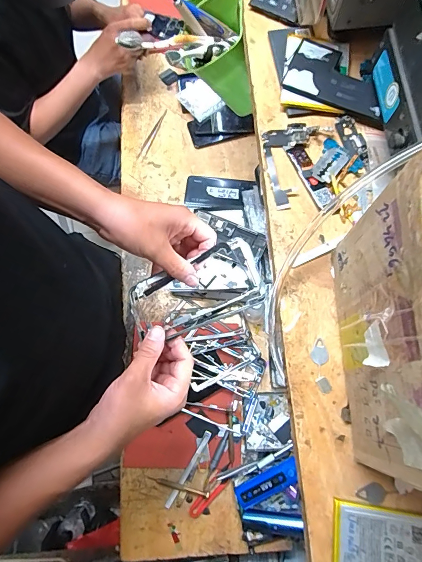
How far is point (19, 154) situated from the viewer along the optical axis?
0.364 m

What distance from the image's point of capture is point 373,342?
224 mm

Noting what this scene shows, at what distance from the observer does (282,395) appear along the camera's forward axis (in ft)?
2.131

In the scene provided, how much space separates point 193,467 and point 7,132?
0.573 metres

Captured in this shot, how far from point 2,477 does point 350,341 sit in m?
0.343

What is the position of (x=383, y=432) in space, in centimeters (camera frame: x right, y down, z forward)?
(10.3, 9.1, 21.3)

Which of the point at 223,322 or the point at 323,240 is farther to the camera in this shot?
the point at 223,322

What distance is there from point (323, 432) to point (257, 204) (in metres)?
0.508

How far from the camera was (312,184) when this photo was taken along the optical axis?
331 mm

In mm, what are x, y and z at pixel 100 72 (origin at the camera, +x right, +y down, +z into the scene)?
(-233, -440, 748)

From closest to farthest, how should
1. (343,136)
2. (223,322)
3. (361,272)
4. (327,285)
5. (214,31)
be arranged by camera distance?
(361,272) < (327,285) < (343,136) < (214,31) < (223,322)

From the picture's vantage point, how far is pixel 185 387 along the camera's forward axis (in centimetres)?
38.7

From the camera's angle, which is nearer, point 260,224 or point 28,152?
point 28,152

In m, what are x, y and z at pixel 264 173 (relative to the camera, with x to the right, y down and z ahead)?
(0.051, -0.103, 0.340)

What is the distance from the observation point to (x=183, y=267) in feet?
1.302

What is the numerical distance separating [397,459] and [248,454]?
485 mm

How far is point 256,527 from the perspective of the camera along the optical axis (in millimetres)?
570

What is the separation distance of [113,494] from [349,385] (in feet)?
3.666

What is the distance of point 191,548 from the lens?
586 mm

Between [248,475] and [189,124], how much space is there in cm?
74.6

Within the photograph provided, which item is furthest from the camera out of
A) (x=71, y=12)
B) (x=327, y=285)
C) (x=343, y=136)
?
(x=71, y=12)

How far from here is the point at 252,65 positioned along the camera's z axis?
38.1cm

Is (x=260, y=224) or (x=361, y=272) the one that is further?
(x=260, y=224)
